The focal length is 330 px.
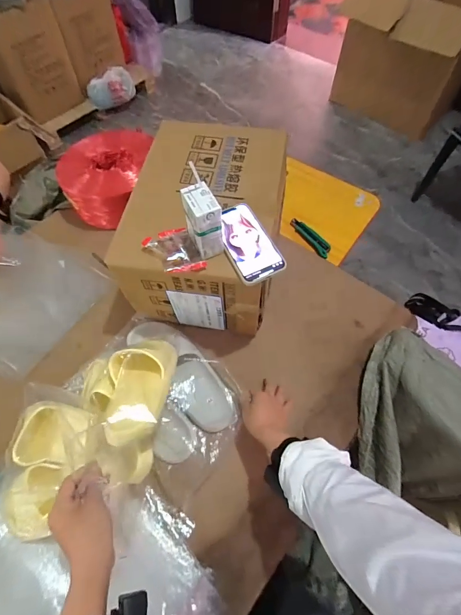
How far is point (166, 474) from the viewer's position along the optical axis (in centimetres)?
63.2

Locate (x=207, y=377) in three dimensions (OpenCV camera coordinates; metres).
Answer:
(-0.047, 0.143, 0.683)

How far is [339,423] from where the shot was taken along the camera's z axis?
2.204ft

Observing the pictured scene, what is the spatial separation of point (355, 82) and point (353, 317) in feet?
5.27

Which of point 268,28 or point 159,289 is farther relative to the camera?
point 268,28

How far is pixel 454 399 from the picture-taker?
2.016ft

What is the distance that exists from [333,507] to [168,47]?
8.779 ft

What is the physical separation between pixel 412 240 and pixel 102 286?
136.3 cm

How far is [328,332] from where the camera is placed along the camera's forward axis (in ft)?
2.50

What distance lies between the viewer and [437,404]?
0.61 metres

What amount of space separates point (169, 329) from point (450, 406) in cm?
56.6

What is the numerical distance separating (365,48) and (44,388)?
2.01 m

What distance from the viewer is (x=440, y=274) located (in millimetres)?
1474

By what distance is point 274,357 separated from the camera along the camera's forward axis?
740 mm

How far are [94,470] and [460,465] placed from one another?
0.60 metres

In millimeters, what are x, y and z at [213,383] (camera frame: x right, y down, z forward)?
(-35, 155, 683)

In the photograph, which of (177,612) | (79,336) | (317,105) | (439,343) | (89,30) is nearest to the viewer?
(177,612)

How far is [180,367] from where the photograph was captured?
2.202ft

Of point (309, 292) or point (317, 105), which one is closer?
point (309, 292)

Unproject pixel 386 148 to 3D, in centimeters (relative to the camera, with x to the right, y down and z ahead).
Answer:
(83.6, -85.0, 179.2)

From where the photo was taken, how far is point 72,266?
2.804 feet

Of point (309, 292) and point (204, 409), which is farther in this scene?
point (309, 292)

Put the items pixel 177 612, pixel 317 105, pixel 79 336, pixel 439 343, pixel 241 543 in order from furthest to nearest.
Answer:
1. pixel 317 105
2. pixel 439 343
3. pixel 79 336
4. pixel 241 543
5. pixel 177 612
